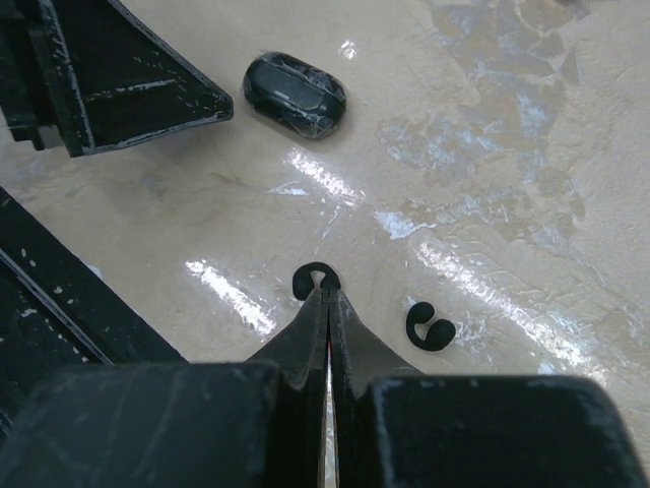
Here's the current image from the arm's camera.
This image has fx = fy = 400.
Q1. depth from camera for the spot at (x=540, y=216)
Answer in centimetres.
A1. 22.0

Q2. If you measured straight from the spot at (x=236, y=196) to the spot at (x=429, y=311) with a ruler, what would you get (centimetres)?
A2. 13.5

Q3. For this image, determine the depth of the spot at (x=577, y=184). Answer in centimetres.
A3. 21.9

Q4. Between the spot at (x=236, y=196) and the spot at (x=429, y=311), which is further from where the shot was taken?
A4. spot at (x=236, y=196)

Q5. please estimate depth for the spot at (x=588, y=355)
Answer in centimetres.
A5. 20.5

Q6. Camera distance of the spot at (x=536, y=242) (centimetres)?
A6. 21.8

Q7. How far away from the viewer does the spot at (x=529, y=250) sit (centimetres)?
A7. 21.8

